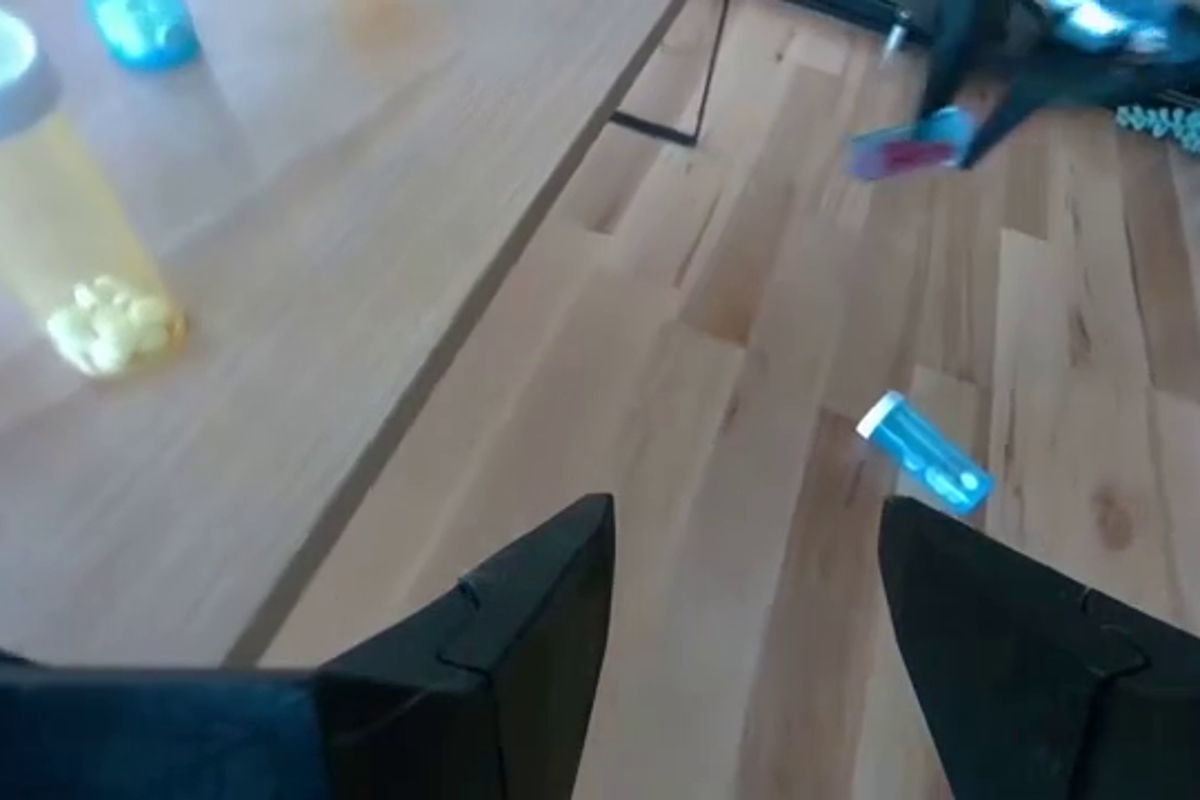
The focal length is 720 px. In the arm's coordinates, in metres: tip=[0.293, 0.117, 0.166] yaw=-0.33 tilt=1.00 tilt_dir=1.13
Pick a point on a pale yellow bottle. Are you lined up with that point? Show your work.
Pale yellow bottle: pixel (65, 256)
Where the gripper would land if lowered vertically: (644, 762)
Offset right in the image ≈ -0.120 m
Offset up in the image ≈ 0.044 m
Image right, in the arm's axes = (cos(yaw), sin(yaw)) = (cos(-0.33), sin(-0.33)) = (0.946, -0.324)
Image up, in the arm's axes = (-sin(yaw), cos(yaw)) = (0.324, 0.946)
Move = offset right · image right + offset up · image up = -0.120 · (0.946, -0.324) + 0.044 · (0.324, 0.946) = (-0.099, 0.081) m
Target = tip + move = (0.293, 0.117) + (-0.099, 0.081) = (0.194, 0.198) m
Length of the move = √((-0.099)² + 0.081²) = 0.128 m
Lined up (within 0.02 m)? 0.128 ≥ 0.02, so no
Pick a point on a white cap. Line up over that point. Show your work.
White cap: pixel (21, 107)
Where the gripper would land if lowered vertically: (644, 762)
Offset right in the image ≈ -0.111 m
Offset up in the image ≈ 0.044 m
Image right, in the arm's axes = (cos(yaw), sin(yaw)) = (cos(-0.33), sin(-0.33)) = (0.946, -0.324)
Image up, in the arm's axes = (-sin(yaw), cos(yaw)) = (0.324, 0.946)
Move = offset right · image right + offset up · image up = -0.111 · (0.946, -0.324) + 0.044 · (0.324, 0.946) = (-0.091, 0.078) m
Target = tip + move = (0.293, 0.117) + (-0.091, 0.078) = (0.202, 0.195) m
Length of the move = √((-0.091)² + 0.078²) = 0.120 m
Lined up before moving (within 0.02 m)? 0.120 ≥ 0.02, so no
